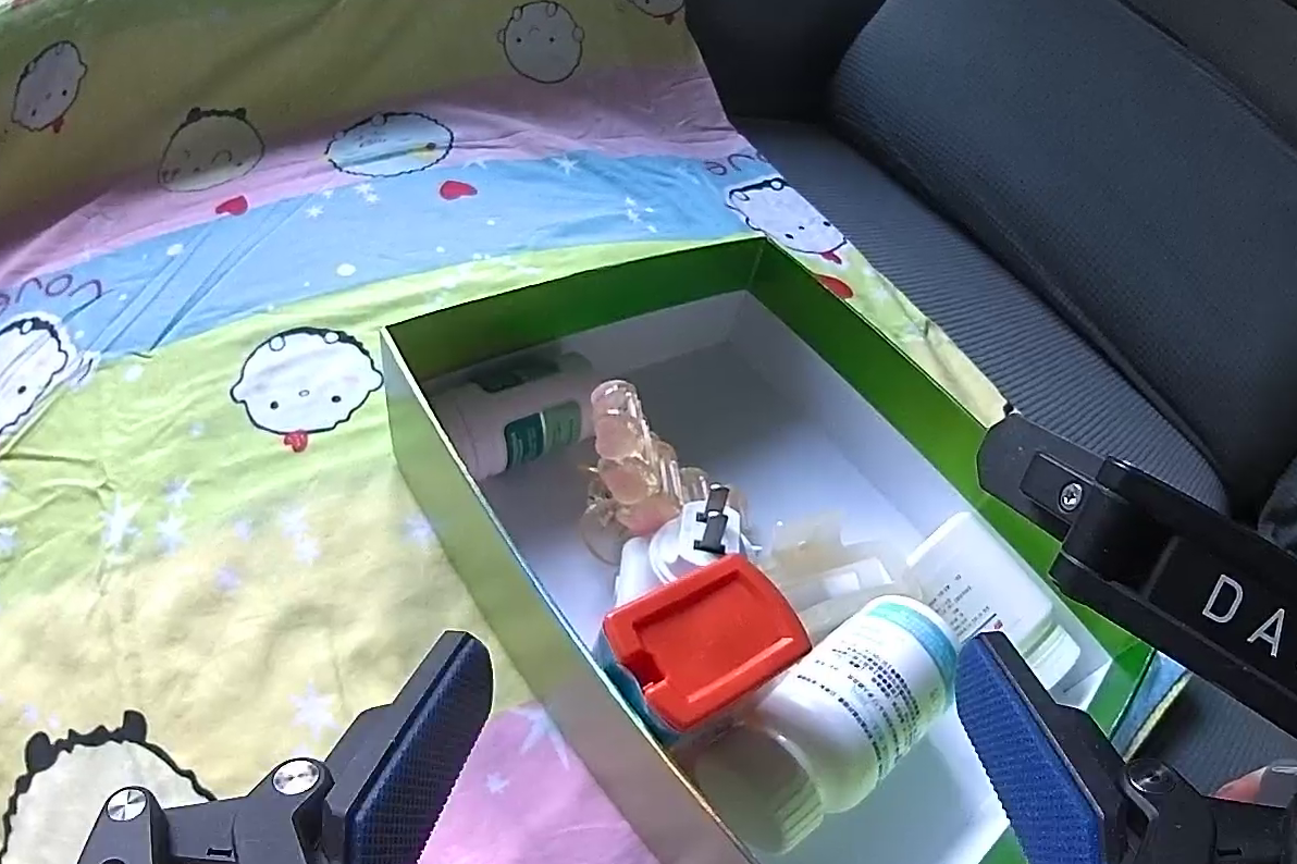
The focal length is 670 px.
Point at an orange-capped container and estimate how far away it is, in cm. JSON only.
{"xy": [707, 654], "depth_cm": 16.4}
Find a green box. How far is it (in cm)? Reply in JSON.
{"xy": [471, 496], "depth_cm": 18.9}
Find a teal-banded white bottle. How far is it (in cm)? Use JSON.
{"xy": [873, 691], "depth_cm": 20.2}
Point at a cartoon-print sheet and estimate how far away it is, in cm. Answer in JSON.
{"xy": [190, 257], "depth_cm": 30.4}
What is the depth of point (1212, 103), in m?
0.498
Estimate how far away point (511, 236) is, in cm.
38.9
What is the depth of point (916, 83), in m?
0.639
